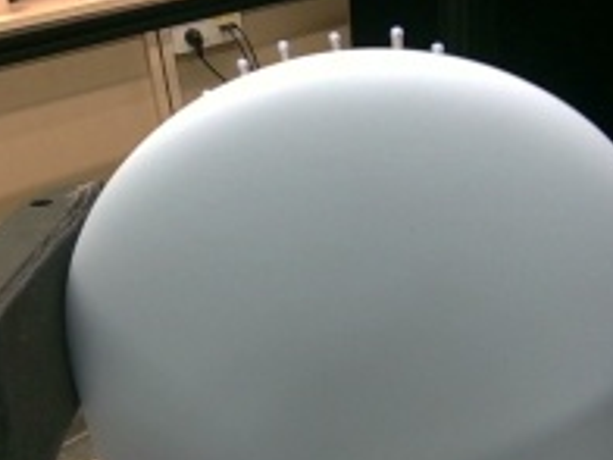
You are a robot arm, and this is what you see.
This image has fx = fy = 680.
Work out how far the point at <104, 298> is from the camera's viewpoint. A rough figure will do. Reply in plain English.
About 0.08 m from the camera.
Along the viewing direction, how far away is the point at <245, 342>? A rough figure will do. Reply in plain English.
It's roughly 0.08 m from the lens.
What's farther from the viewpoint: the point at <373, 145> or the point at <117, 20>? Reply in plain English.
The point at <117, 20>.
